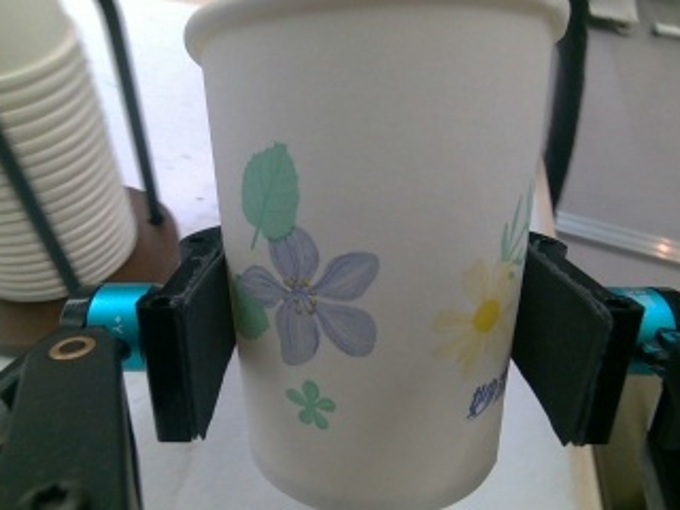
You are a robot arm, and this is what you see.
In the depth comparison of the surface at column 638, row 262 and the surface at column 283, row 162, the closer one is the surface at column 283, row 162.
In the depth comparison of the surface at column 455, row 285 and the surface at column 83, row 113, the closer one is the surface at column 455, row 285.
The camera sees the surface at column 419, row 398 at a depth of 8 centimeters.
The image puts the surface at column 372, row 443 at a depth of 8 centimeters.
